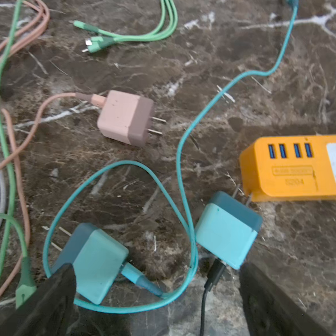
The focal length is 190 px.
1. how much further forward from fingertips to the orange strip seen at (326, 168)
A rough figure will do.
8 centimetres
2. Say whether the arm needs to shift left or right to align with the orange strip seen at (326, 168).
right
